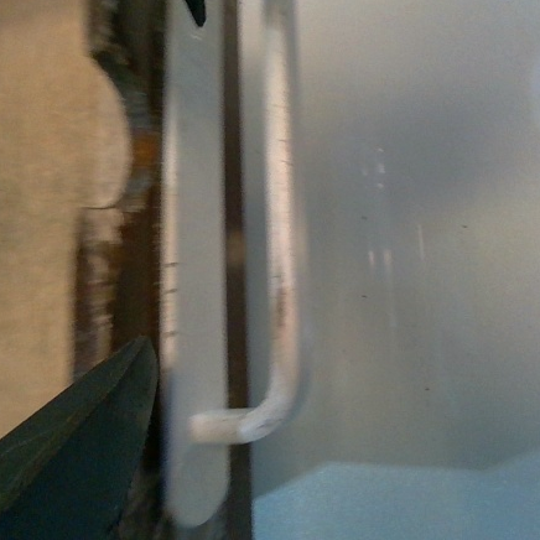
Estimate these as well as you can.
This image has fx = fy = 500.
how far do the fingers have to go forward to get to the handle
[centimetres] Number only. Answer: 1
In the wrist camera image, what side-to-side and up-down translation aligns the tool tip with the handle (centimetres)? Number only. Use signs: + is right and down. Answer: -3, +3
